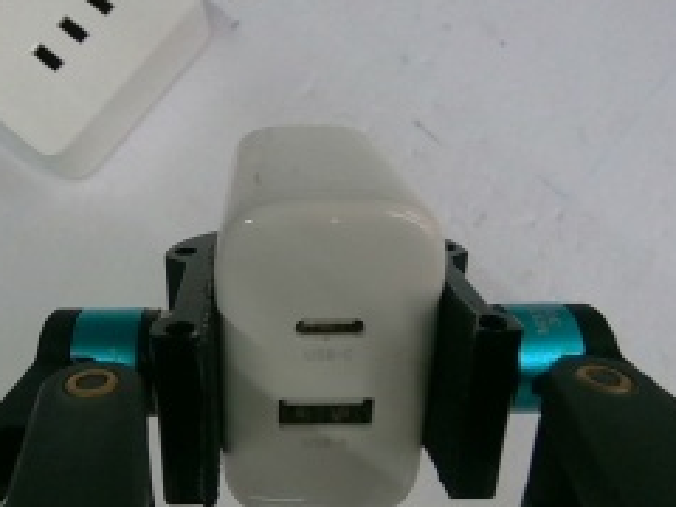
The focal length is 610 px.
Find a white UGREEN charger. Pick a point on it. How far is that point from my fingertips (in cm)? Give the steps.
Where the fingertips would meet: pixel (298, 319), depth ~ 11.2 cm
White UGREEN charger: pixel (330, 243), depth ~ 8.4 cm
Forward = object depth - fingertip depth = 8.4 - 11.2 = -2.8 cm
Right of the fingertips ~ 0.2 cm
Down from the fingertips ~ -1.2 cm
Total distance = sqrt(forward**2 + right**2 + down**2) = sqrt((-2.8)**2 + 0.2**2 + (-1.2)**2) = 3.1 cm
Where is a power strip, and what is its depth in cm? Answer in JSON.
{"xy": [63, 29], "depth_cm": 22.4}
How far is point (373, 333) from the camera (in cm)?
9.0
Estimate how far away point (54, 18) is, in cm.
22.5
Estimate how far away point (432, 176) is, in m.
0.24
